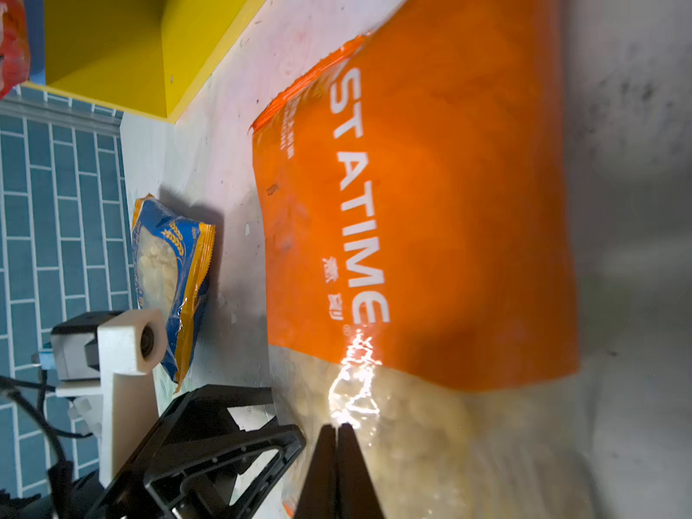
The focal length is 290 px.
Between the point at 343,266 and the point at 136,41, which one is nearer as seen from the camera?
the point at 343,266

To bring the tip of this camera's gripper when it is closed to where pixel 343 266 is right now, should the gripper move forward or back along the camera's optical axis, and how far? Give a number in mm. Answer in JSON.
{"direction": "forward", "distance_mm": 29}

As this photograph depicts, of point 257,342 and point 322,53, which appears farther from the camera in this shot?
point 257,342

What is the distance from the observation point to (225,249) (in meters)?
0.313

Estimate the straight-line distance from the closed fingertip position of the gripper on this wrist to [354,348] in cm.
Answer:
3.6

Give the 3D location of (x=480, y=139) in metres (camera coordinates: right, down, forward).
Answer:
(0.041, -0.034, 0.093)

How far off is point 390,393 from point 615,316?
0.081 meters

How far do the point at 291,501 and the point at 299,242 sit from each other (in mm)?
97

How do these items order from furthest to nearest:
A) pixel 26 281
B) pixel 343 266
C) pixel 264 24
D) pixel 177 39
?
pixel 26 281, pixel 177 39, pixel 264 24, pixel 343 266

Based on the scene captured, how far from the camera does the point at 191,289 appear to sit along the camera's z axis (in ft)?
1.013

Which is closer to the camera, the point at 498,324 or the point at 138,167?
the point at 498,324

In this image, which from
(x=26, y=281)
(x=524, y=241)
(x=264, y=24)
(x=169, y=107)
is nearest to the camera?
(x=524, y=241)

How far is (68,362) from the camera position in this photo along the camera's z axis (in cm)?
13.4

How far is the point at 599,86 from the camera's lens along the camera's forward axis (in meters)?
0.104

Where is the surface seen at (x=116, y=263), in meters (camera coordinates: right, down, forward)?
(-0.570, 0.011, 0.699)

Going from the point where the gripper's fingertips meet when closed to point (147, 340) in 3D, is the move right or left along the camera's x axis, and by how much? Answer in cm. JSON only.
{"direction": "left", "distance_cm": 10.4}

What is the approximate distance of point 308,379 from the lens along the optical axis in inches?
5.90

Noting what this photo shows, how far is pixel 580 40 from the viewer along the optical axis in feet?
0.353

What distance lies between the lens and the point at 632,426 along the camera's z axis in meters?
0.100

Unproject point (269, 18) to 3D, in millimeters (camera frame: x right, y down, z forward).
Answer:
(-62, -181, 239)

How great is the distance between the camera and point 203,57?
0.310 metres

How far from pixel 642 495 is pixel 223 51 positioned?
1.300ft

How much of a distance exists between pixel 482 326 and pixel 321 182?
7.9cm

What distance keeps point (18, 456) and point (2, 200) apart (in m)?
0.482

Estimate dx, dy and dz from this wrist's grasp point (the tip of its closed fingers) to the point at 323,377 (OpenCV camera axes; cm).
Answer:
(-0.6, 0.0, 4.6)

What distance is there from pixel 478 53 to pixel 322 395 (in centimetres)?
14.0

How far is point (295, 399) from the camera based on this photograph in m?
0.165
